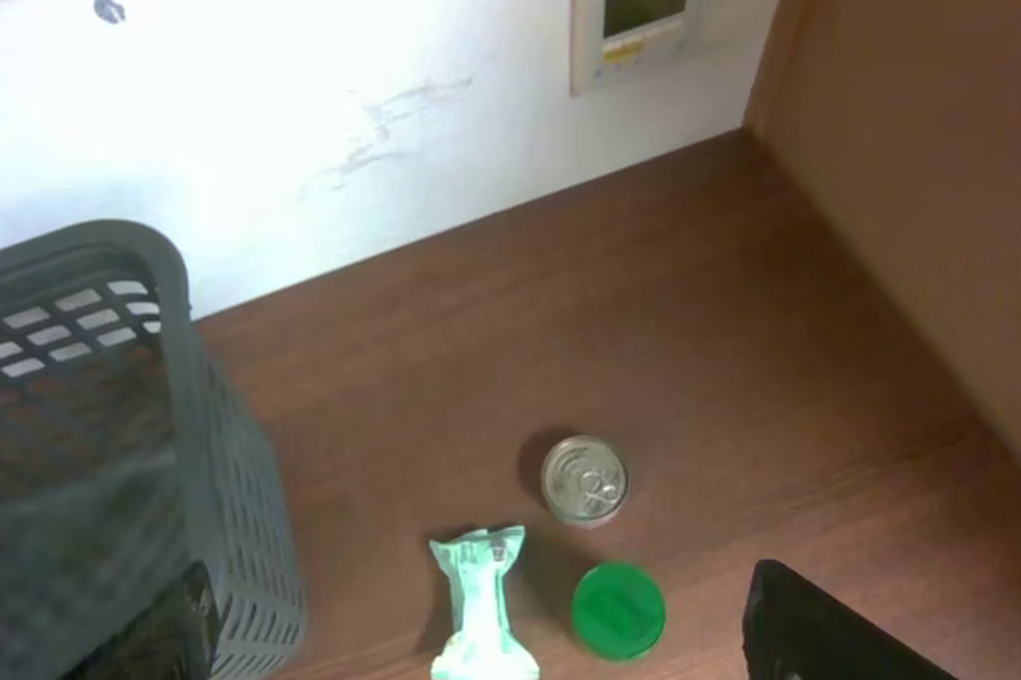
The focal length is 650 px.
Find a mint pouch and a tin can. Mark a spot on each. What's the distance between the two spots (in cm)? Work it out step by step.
Mint pouch: at (482, 658), depth ~ 49.8 cm
Tin can: at (584, 474), depth ~ 56.1 cm
Difference across the image ~ 15.7 cm
Depth difference = 56.1 - 49.8 = 6.3 cm
Total distance = sqrt(difference across the image**2 + depth difference**2) = sqrt(15.7**2 + 6.3**2) = 16.9 cm
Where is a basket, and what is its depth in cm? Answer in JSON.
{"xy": [63, 476], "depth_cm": 59.5}
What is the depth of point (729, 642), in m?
0.517
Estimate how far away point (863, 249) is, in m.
0.662
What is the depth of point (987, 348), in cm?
55.7
